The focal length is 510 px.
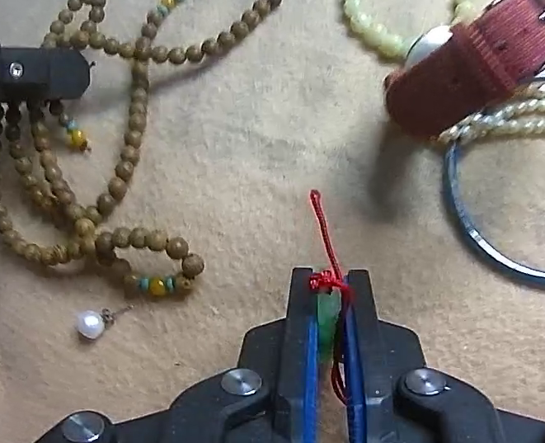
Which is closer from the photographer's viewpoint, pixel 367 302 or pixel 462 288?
pixel 367 302

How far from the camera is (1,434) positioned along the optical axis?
153 mm

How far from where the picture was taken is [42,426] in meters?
0.151

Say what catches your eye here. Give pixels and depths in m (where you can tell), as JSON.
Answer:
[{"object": "pearl earring", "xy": [90, 325], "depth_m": 0.152}, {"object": "red cord", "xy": [326, 228]}, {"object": "red-strapped watch", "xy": [490, 55], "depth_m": 0.101}, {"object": "bead strand", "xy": [135, 105]}, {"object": "small green pendant", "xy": [329, 311], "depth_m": 0.115}]

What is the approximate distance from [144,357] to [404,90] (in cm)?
10.8

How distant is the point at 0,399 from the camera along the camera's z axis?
0.158m

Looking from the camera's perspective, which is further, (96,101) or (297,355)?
(96,101)

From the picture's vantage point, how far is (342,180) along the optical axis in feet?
0.504

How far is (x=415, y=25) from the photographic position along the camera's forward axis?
0.166 m

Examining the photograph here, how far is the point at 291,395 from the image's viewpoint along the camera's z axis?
3.22 inches

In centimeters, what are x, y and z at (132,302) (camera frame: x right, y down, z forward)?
(-4.5, 2.7, 15.8)

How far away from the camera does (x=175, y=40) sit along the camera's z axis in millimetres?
190

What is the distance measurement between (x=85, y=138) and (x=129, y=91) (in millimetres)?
25

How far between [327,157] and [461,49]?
6.2 cm

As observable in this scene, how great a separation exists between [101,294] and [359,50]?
122 millimetres

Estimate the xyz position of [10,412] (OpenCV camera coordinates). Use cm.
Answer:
(-9.4, 7.1, 15.5)

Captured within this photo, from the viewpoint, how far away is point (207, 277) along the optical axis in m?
0.154

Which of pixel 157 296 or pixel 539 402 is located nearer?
pixel 539 402
